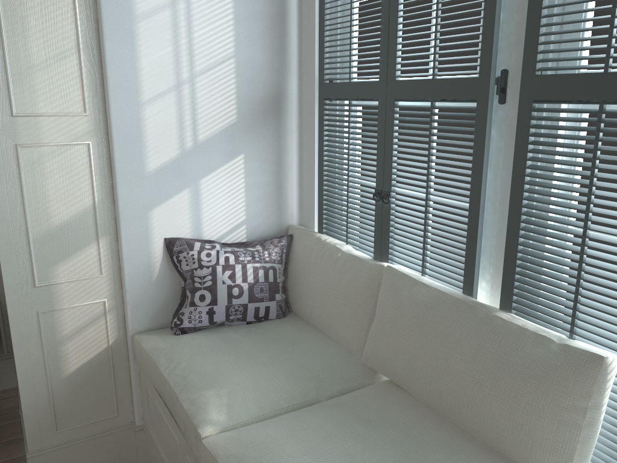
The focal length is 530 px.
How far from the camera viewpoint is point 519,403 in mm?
1284

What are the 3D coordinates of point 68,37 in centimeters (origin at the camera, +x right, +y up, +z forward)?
(-82, 67, 183)

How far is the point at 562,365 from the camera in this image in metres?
1.24

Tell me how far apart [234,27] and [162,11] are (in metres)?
0.28

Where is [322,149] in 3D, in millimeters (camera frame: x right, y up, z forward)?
(55, 331, 2165)

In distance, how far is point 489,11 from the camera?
1.38m

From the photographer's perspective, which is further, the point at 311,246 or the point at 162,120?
the point at 311,246

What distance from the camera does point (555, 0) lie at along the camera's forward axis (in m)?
1.29

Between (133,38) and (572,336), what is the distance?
169 centimetres

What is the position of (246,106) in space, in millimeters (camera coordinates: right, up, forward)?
(-252, 509, 2177)

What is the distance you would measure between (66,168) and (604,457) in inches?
73.3

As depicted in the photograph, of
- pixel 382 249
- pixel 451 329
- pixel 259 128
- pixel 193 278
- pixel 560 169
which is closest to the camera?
pixel 560 169

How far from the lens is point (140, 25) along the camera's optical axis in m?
1.91

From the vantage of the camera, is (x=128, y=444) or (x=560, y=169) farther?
(x=128, y=444)

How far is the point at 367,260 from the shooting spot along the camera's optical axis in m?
1.93

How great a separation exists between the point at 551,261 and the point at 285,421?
84cm

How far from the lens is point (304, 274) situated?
2.16 meters

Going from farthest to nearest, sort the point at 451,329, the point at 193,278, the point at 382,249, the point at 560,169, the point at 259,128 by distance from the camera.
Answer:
the point at 259,128, the point at 193,278, the point at 382,249, the point at 451,329, the point at 560,169

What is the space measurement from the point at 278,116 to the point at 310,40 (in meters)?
0.33

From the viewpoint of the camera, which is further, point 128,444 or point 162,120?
point 128,444

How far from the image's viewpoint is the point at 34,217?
6.22 feet

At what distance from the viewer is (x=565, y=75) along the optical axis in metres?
1.23

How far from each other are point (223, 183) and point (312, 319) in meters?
0.66
